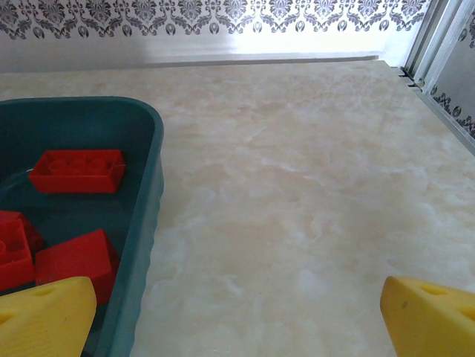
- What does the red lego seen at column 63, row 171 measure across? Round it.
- 4 centimeters
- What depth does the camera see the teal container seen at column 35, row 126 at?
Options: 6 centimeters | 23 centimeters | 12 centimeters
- 23 centimeters
